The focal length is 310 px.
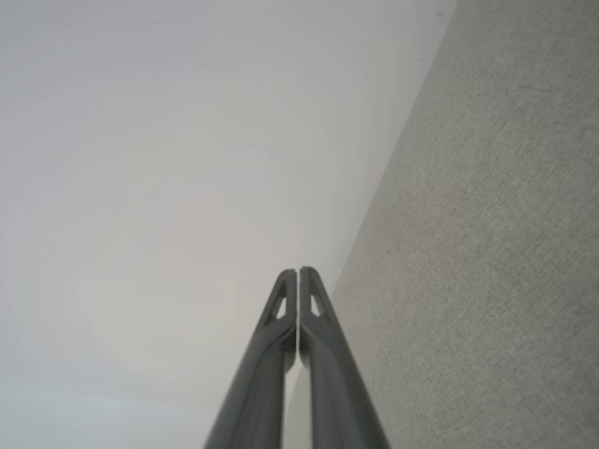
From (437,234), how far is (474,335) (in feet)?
0.278

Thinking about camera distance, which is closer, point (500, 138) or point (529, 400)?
point (529, 400)

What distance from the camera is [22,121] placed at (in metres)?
0.447

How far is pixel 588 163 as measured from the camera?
0.471 ft

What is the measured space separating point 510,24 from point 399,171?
0.171 metres

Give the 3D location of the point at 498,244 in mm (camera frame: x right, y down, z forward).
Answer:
(120, 12, 187)

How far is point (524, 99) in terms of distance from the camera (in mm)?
189

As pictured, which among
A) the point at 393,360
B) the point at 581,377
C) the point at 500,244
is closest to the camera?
the point at 581,377

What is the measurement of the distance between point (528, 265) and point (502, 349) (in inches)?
1.94

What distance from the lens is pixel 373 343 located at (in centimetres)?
31.8

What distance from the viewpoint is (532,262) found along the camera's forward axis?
164 millimetres

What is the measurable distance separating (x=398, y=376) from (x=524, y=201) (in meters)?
0.173

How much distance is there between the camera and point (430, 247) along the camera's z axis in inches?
10.04

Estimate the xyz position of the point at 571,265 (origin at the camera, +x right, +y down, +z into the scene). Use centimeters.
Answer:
(12.8, 2.0, 14.4)

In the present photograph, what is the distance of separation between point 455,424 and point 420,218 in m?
0.160

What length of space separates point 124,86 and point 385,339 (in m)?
0.487

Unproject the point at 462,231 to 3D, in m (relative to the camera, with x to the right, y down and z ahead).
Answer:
(0.115, 0.005, 0.220)

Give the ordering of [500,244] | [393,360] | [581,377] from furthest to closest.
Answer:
[393,360] → [500,244] → [581,377]

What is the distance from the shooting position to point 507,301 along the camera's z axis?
0.174m

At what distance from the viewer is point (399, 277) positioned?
0.963 feet

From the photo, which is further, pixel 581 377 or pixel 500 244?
pixel 500 244

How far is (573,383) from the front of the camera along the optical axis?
13.5cm
